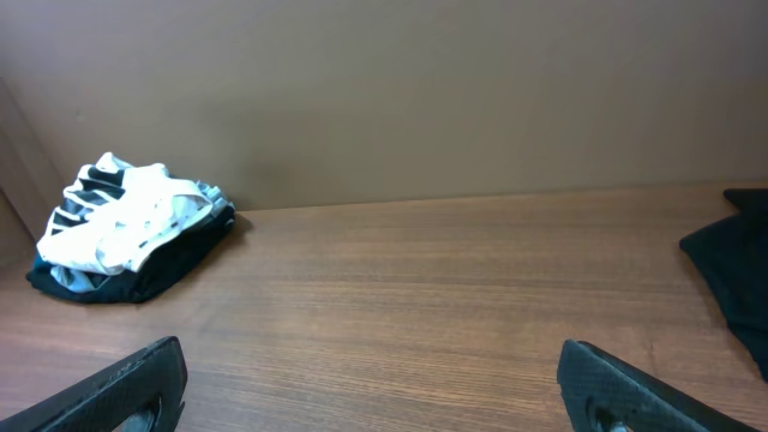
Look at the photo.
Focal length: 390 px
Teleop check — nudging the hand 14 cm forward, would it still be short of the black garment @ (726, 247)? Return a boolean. true
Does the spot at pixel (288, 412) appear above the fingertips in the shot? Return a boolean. false
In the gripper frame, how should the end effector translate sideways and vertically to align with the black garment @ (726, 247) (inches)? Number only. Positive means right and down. +13.3, +4.5
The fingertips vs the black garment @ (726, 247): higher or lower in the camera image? lower
